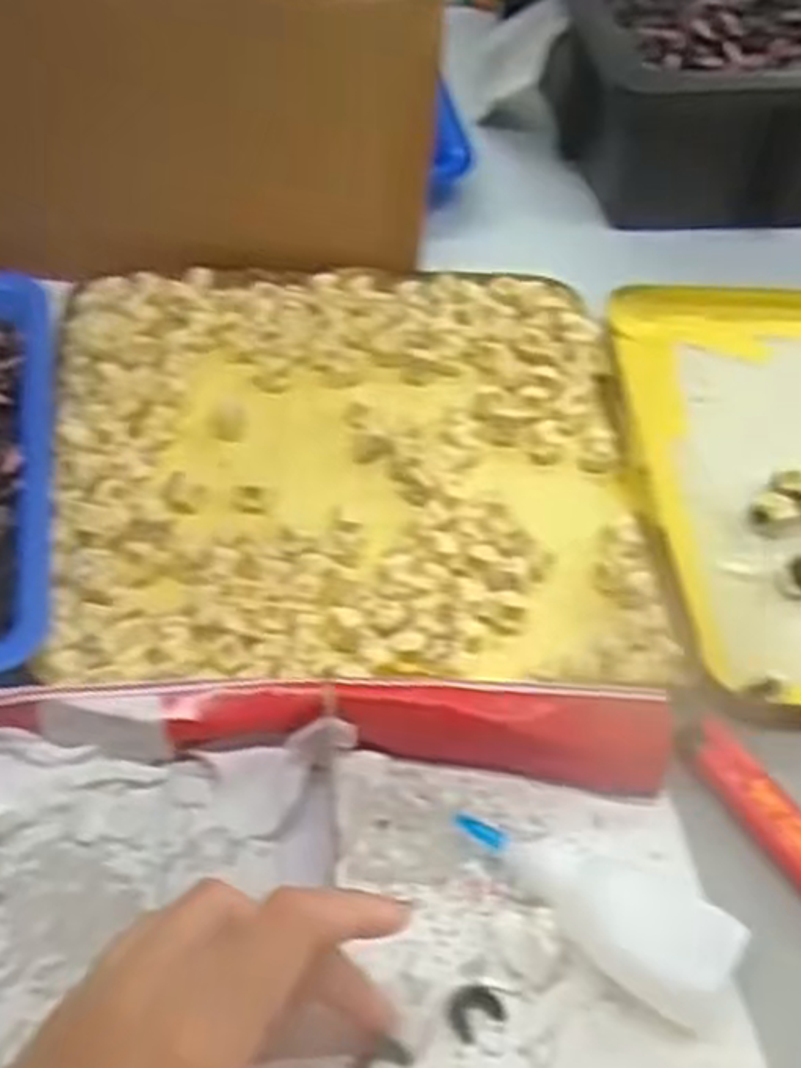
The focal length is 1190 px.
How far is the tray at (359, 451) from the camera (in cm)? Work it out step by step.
Edge pixels: (53, 500), (633, 504)
True span ≈ 23.9 cm
Apparent span = sqrt((633 - 53)^2 + (504 - 500)^2) = 580 px
Depth = focal length * true span / apparent span = 1190 * 23.9 / 580 = 49.0 cm
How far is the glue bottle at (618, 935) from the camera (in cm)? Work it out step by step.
Edge pixels: (455, 814), (725, 1001)
True span ≈ 9.9 cm
Apparent span = sqrt((725 - 455)^2 + (1001 - 814)^2) = 328 px
Depth = focal length * true span / apparent span = 1190 * 9.9 / 328 = 35.9 cm
